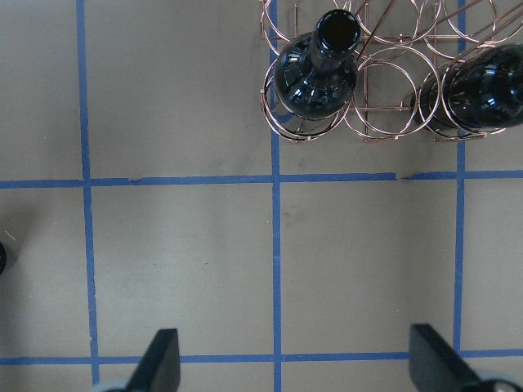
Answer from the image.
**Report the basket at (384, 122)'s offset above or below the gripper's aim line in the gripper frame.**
Up: 12.1 cm.

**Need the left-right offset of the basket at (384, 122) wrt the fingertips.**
Right: 14.1 cm.

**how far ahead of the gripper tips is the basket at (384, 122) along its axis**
About 33.3 cm.

